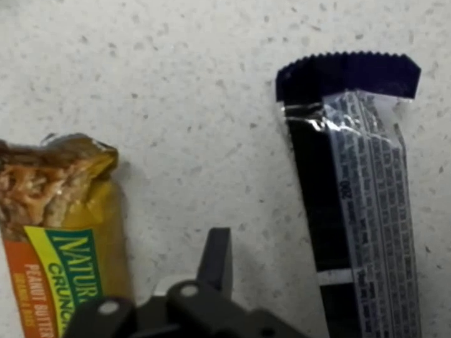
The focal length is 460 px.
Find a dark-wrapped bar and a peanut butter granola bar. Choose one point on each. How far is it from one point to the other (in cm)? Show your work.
Dark-wrapped bar: at (364, 223), depth: about 16.3 cm
Peanut butter granola bar: at (58, 254), depth: about 16.8 cm
Difference across the image: about 11.2 cm
Depth difference = 16.8 - 16.3 = 0.5 cm
Straight-line distance = sqrt(difference across the image^2 + depth difference^2) = sqrt(11.2^2 + 0.5^2) = 11.2 cm
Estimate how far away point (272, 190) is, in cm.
17.7
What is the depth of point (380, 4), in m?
0.15
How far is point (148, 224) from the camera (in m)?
0.18
